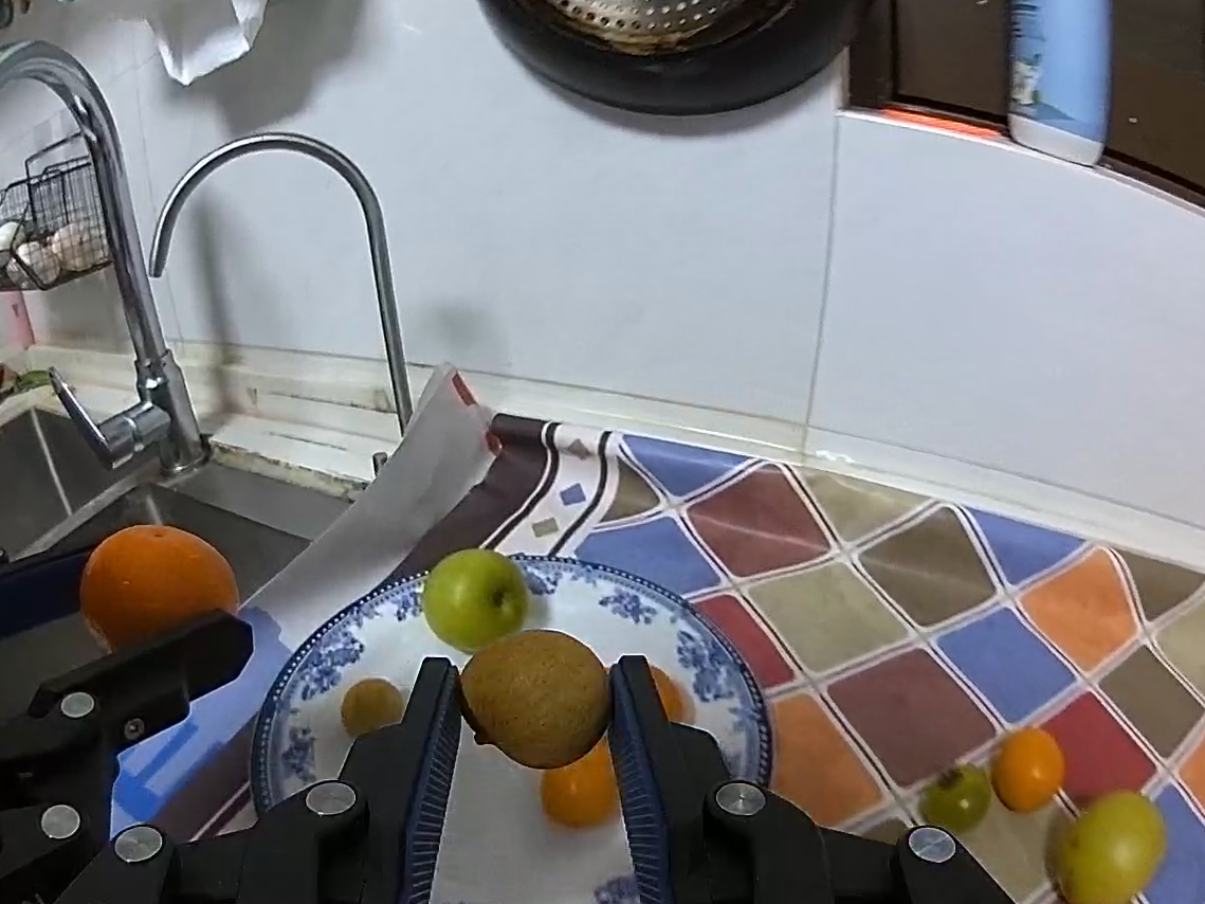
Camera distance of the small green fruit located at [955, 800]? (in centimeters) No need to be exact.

20

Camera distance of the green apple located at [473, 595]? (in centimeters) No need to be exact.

29

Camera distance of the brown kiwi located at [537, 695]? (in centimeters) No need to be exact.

11

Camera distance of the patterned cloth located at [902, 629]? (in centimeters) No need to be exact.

30

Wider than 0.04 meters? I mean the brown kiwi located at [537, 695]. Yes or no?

no

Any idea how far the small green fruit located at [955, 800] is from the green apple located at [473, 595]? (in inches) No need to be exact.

9

